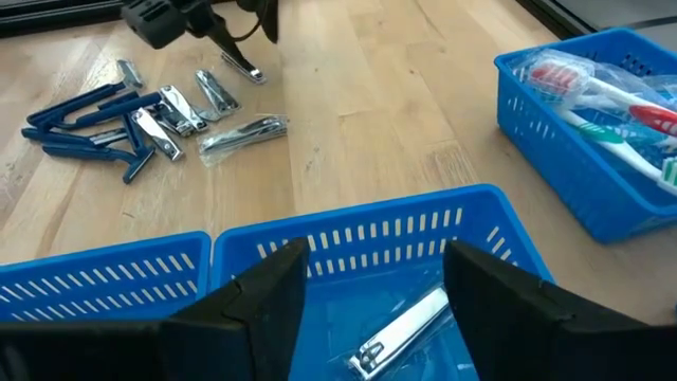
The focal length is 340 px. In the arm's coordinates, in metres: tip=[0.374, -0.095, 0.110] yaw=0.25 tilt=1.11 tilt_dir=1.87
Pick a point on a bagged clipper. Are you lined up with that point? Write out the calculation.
Bagged clipper: pixel (407, 325)
Going straight down, the gripper lands at: (379, 348)
Gap right in the picture ≈ 0.016 m
Gap up in the picture ≈ 0.011 m
Picture right, in the arm's axes = (cos(yaw), sin(yaw)) = (cos(0.25), sin(0.25)) = (0.969, 0.247)
Picture up, in the arm's axes = (-sin(yaw), cos(yaw)) = (-0.247, 0.969)
Move = gap right · picture right + gap up · picture up = 0.016 · (0.969, 0.247) + 0.011 · (-0.247, 0.969) = (0.013, 0.015) m
Goal = tip + move = (0.374, -0.095) + (0.013, 0.015) = (0.387, -0.080) m
Length of the move = √(0.013² + 0.015²) = 0.01985 m
Lined up (within 0.02 m)? 0.01985 < 0.02, so yes
